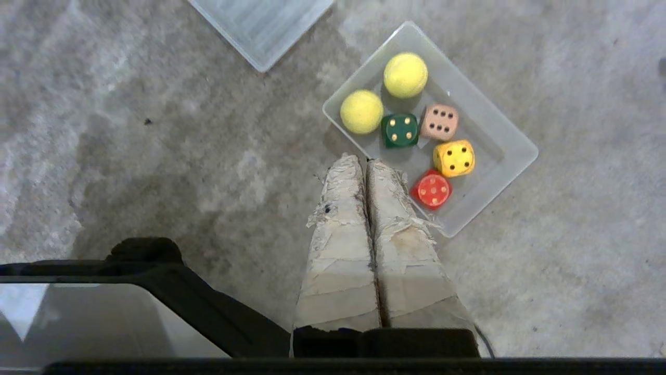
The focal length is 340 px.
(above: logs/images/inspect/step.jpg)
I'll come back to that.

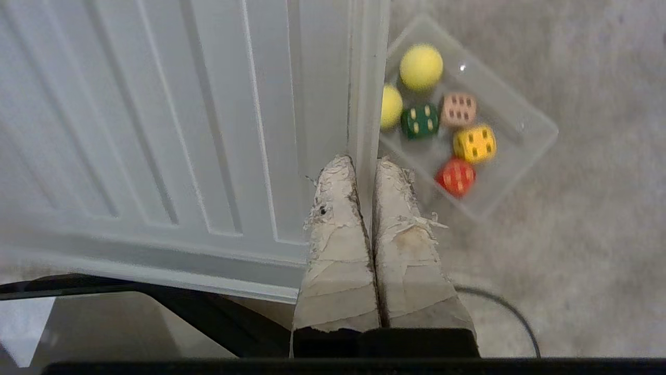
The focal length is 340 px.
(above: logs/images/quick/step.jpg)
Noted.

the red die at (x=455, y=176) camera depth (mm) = 505
